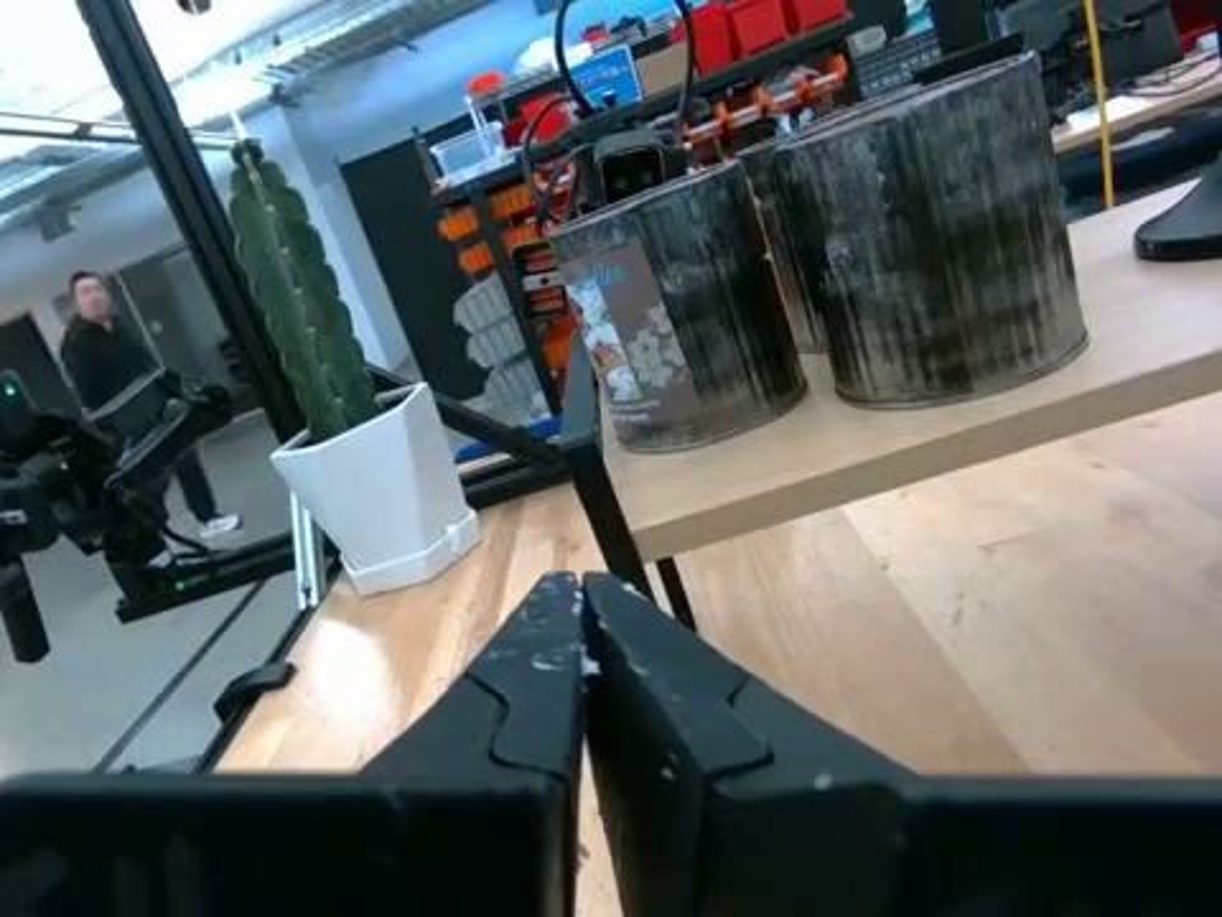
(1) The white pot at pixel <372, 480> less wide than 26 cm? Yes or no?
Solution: yes
